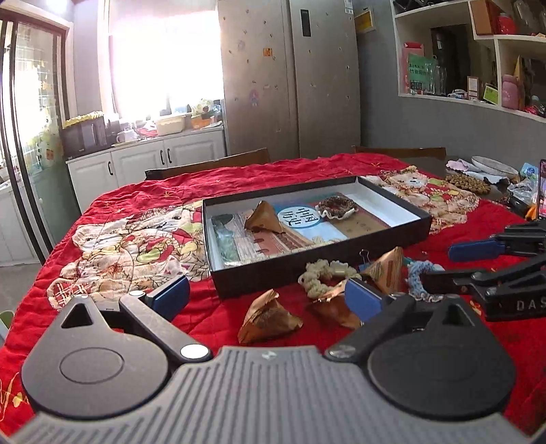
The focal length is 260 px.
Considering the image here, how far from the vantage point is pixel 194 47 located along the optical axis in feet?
6.071

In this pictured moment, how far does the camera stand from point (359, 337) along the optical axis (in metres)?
0.067

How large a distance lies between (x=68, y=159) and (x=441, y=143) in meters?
2.621

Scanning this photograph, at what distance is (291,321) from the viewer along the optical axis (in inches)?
8.79

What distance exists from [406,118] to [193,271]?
1.448 meters

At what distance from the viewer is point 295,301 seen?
10.41 inches

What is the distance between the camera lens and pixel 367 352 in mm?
61

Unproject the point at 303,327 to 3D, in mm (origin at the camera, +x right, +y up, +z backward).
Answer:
(33, -107, -230)

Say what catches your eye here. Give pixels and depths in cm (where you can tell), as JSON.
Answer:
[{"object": "red quilt", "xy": [137, 212], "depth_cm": 50.2}, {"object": "brown pyramid packet", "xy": [262, 219], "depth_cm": 38.2}, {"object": "fridge", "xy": [290, 79], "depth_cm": 141.1}, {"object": "brown scrunchie", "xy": [336, 207], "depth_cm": 42.5}, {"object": "cream scrunchie", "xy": [322, 273], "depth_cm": 27.6}, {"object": "black box", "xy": [392, 244]}]

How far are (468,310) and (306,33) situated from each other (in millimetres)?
1720

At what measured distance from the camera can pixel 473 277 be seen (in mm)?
126

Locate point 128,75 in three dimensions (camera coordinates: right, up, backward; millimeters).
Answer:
(-1324, 1321, -1830)

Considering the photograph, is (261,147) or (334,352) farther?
(261,147)

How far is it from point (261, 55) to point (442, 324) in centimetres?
160.8

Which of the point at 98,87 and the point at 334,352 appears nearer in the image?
the point at 334,352

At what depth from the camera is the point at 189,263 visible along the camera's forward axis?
335mm

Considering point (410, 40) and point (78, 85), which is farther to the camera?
point (78, 85)

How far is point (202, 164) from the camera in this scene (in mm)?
913
